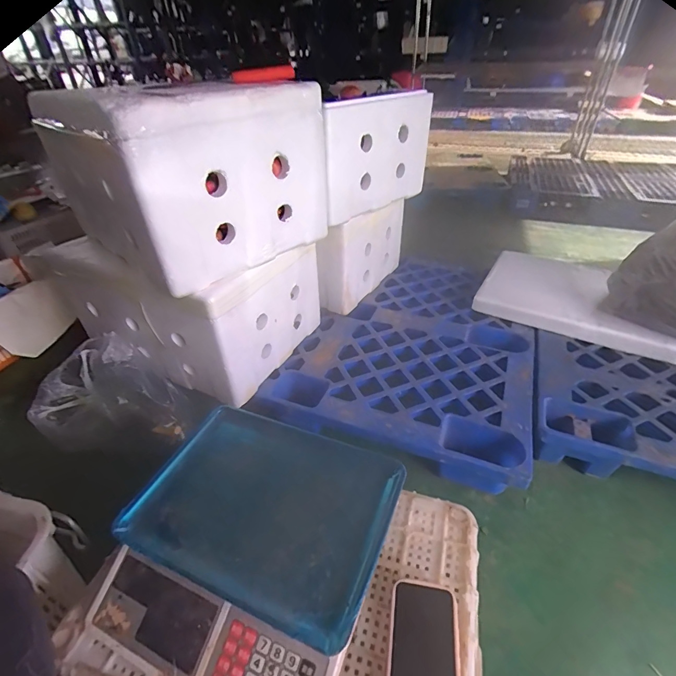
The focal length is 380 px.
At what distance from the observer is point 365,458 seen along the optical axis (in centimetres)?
56.9

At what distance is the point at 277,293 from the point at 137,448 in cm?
55.0

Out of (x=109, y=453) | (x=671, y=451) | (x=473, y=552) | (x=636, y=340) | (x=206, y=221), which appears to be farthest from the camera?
(x=636, y=340)

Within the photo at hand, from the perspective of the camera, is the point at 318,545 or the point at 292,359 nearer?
the point at 318,545

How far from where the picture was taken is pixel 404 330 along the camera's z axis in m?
1.270

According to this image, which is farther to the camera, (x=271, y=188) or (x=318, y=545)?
(x=271, y=188)

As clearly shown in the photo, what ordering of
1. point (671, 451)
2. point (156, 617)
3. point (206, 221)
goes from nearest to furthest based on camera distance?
point (156, 617) → point (206, 221) → point (671, 451)

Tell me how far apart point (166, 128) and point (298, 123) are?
300 millimetres

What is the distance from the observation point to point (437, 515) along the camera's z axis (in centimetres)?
59.5

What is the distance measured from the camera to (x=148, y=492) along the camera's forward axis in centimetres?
53.0

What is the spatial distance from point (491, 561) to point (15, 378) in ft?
5.012

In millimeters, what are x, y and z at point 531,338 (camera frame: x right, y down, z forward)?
(619, 2, 1212)

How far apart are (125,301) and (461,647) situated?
0.954 metres

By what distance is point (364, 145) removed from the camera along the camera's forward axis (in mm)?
1036

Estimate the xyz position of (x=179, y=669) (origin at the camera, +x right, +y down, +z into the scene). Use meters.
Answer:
(-0.179, 0.376, 0.430)

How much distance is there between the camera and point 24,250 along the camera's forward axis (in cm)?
147.5

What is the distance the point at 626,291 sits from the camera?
1189mm

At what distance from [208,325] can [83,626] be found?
52.8cm

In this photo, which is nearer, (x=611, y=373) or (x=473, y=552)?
(x=473, y=552)

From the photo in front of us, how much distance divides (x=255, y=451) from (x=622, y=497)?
0.931 m

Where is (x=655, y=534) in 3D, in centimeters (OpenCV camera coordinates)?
(73.4, 45.5, 87.7)

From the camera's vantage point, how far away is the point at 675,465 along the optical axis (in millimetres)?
853

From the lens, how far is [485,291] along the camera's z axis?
1.357 metres
